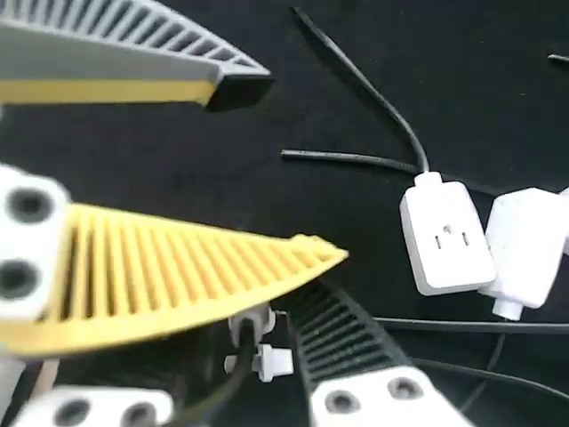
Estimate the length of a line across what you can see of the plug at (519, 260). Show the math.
Real size ~ 5.8 cm
Edge pixels: (504, 318), (538, 189)
Size in the image = sqrt((538 - 504)**2 + (318 - 189)**2) = 133 px
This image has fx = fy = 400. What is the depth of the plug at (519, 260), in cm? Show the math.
Distance = focal length * real size / size in the image = 400 * 5.8 / 133 = 17.4 cm
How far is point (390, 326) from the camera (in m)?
0.189
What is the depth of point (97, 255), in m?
0.067
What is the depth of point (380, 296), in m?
0.194
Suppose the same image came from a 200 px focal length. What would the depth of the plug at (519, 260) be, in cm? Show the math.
Distance = focal length * real size / size in the image = 200 * 5.8 / 133 = 8.7 cm
